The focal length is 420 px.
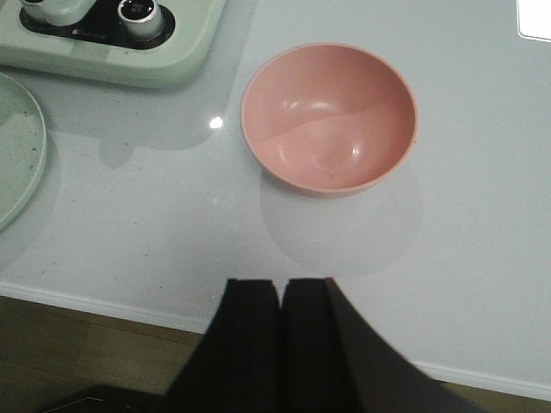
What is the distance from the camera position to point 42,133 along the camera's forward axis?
1.174ft

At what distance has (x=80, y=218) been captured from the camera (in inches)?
13.99

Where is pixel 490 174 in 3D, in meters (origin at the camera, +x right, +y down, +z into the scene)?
(0.187, -0.019, 0.366)

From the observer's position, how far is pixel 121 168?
373 millimetres

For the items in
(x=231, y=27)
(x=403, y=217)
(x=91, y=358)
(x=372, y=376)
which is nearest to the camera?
(x=372, y=376)

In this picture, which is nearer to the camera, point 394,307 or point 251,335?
point 251,335

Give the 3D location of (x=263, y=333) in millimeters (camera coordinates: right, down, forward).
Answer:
(-2, 27, 85)

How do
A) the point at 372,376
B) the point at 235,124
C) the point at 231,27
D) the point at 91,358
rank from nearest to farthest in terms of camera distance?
the point at 372,376 → the point at 235,124 → the point at 231,27 → the point at 91,358

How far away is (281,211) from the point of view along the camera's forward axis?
356mm

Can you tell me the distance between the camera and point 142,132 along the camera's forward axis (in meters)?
0.388

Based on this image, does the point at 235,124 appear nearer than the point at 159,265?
No

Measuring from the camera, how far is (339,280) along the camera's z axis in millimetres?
333

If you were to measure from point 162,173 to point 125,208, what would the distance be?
0.142 feet

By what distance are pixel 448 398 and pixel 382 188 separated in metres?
0.306

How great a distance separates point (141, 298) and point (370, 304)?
0.578 feet

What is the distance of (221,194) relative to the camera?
363 millimetres

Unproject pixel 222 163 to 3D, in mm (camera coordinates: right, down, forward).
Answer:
(-45, -30, 375)

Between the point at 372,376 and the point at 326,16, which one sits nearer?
the point at 372,376

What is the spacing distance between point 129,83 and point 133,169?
0.074 meters

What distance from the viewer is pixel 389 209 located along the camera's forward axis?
354mm

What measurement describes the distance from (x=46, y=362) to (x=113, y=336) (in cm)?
16.1

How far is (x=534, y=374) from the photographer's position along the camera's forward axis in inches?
11.94

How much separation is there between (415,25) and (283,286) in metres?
0.297
